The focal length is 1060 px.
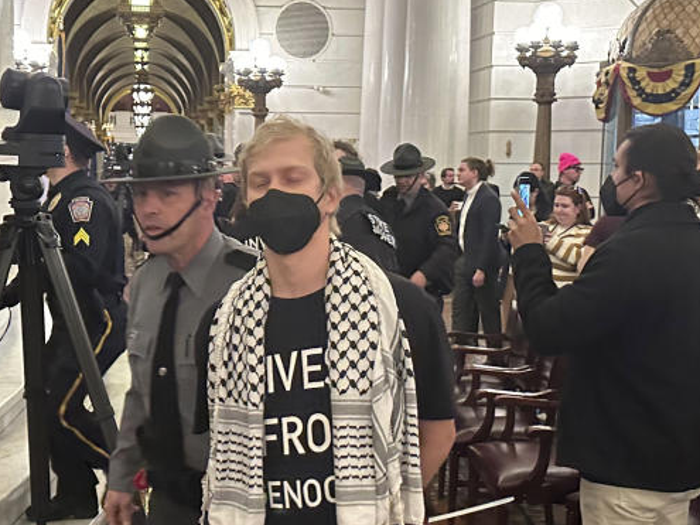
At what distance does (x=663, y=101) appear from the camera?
12.7 meters

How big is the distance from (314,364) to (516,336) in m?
1.82

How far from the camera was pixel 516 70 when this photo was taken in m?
15.0

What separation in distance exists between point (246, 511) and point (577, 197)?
23.9 feet

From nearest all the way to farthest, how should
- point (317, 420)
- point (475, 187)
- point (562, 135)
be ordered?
point (317, 420)
point (475, 187)
point (562, 135)

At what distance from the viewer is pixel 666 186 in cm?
293

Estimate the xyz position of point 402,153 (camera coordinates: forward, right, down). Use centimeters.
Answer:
(706, 35, -71)

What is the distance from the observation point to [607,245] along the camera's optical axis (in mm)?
2902

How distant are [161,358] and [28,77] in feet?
4.69

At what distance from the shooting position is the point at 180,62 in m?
36.4

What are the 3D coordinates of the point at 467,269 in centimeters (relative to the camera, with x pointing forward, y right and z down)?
(886, 98, 6)

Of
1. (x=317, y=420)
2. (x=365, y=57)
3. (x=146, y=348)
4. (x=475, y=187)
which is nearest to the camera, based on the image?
(x=317, y=420)

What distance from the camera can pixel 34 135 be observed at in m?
3.16

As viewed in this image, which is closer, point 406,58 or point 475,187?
point 475,187

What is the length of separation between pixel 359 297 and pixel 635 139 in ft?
4.31

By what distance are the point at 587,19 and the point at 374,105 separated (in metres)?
4.56

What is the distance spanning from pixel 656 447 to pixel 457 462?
3035 millimetres

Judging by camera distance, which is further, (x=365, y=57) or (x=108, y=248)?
(x=365, y=57)

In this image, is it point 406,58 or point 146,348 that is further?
point 406,58

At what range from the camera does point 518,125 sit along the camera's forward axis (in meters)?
15.0

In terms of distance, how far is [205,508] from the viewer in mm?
2125

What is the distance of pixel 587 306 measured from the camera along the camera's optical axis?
2.83 meters

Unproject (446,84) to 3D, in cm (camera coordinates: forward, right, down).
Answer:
(1499, 134, -247)
